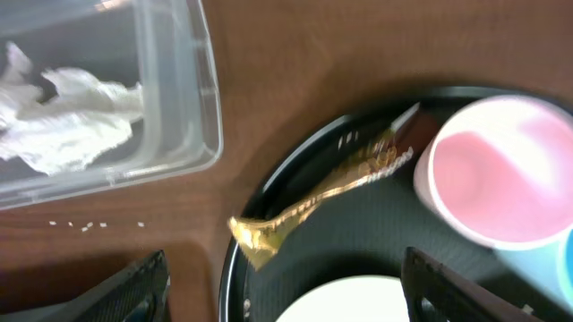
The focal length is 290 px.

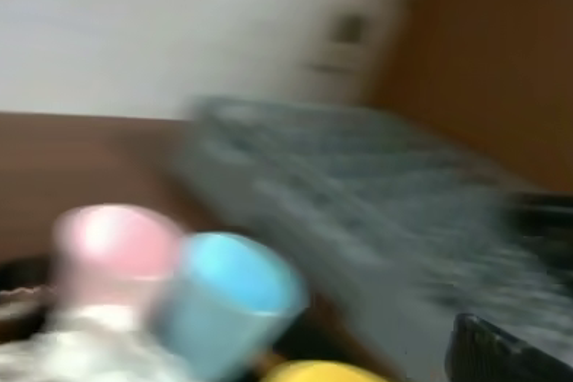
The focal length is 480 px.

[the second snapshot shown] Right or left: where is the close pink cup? left
